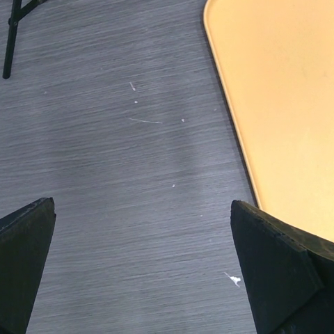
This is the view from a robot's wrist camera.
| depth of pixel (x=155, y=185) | 0.340 metres |
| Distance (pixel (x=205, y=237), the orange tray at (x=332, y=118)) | 0.186 metres |
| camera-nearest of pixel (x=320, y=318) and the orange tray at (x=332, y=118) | pixel (x=320, y=318) |
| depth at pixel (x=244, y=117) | 0.331 metres |
